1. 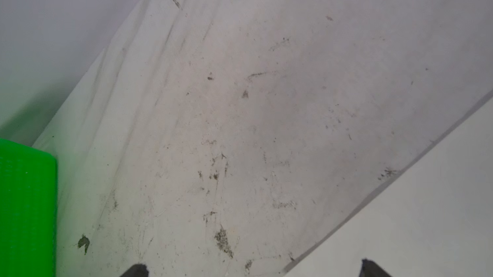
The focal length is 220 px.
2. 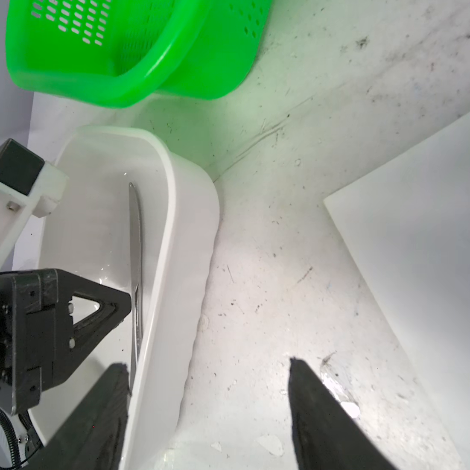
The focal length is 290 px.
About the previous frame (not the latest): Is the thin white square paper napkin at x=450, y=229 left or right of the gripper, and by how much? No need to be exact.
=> right 13 centimeters
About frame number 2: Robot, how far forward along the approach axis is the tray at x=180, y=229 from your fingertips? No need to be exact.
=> 8 centimeters
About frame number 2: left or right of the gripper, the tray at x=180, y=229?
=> left
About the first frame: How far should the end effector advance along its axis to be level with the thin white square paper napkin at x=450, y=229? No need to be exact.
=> 4 centimeters
